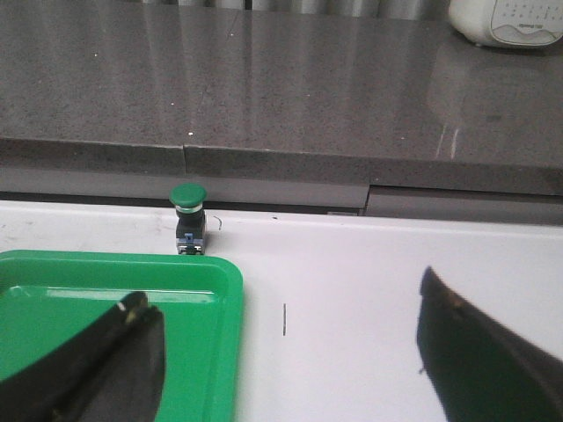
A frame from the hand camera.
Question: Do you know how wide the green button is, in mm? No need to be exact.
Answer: 37

